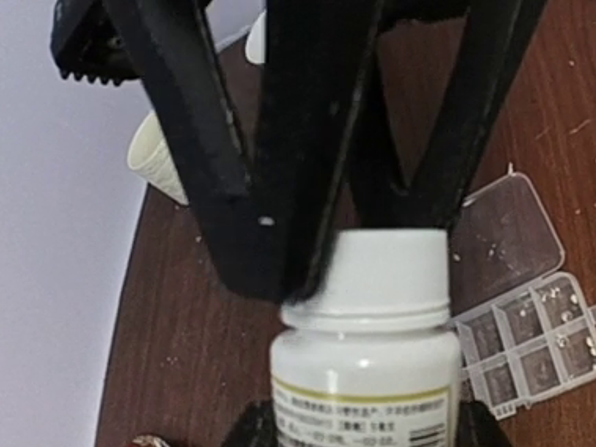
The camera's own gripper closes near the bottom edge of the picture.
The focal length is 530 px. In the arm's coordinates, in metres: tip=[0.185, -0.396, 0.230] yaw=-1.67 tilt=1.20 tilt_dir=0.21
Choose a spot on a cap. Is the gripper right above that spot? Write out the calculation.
Cap: at (386, 279)
Where the gripper would land: (366, 429)
Gap right in the picture ≈ 0.022 m
Gap up in the picture ≈ 0.017 m
Picture right, in the arm's axes = (cos(yaw), sin(yaw)) = (cos(-1.67), sin(-1.67)) = (-0.099, -0.995)
Picture up, in the arm's axes = (-sin(yaw), cos(yaw)) = (0.995, -0.099)
Move = gap right × picture right + gap up × picture up = 0.022 × (-0.099, -0.995) + 0.017 × (0.995, -0.099) = (0.015, -0.024) m
Goal = tip + move = (0.185, -0.396) + (0.015, -0.024) = (0.200, -0.420) m
Distance to move = √(0.015² + (-0.024)²) = 0.028 m
Lined up (within 0.02 m)? 0.028 ≥ 0.02, so no
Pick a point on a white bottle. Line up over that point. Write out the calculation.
White bottle: at (368, 359)
Where the gripper would land: (366, 429)
Gap right in the picture ≈ 0.019 m
Gap up in the picture ≈ 0.006 m
Picture right, in the arm's axes = (cos(yaw), sin(yaw)) = (cos(-1.67), sin(-1.67)) = (-0.099, -0.995)
Picture up, in the arm's axes = (-sin(yaw), cos(yaw)) = (0.995, -0.099)
Move = gap right × picture right + gap up × picture up = 0.019 × (-0.099, -0.995) + 0.006 × (0.995, -0.099) = (0.004, -0.019) m
Goal = tip + move = (0.185, -0.396) + (0.004, -0.019) = (0.189, -0.415) m
Distance to move = √(0.004² + (-0.019)²) = 0.019 m
Already lined up (within 0.02 m)? 0.019 < 0.02, so yes
